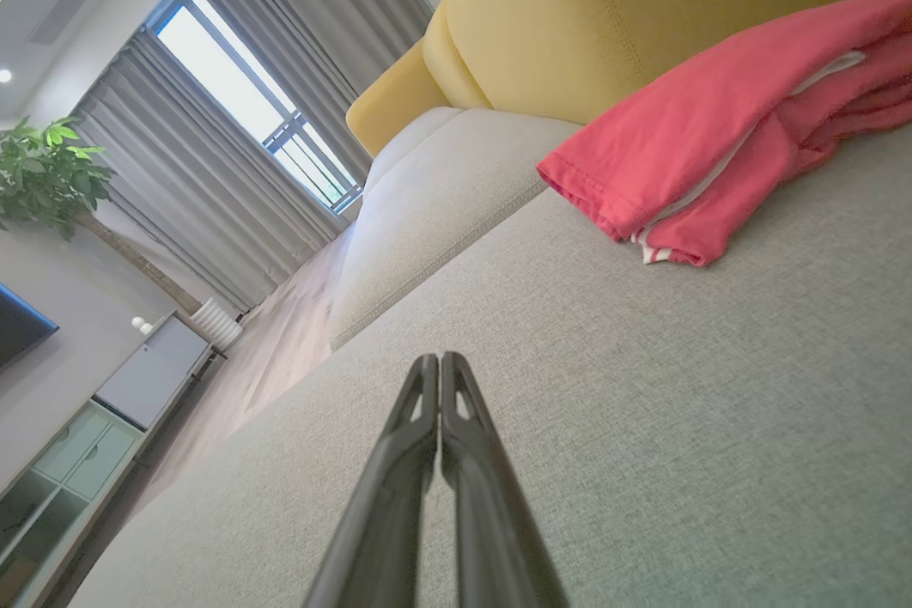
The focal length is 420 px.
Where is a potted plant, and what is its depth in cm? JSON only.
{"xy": [44, 171], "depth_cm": 255.7}
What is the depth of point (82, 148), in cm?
279.4
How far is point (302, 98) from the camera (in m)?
3.253
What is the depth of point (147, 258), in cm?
317.6
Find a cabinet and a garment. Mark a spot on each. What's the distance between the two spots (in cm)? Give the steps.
Cabinet: pixel (143, 377), depth: about 240.5 cm
Garment: pixel (744, 136), depth: about 21.0 cm
Difference across the image: about 187.0 cm
Depth difference = 240.5 - 21.0 = 219.5 cm
Straight-line distance = sqrt(difference across the image^2 + depth difference^2) = sqrt(187.0^2 + 219.5^2) = 288.4 cm
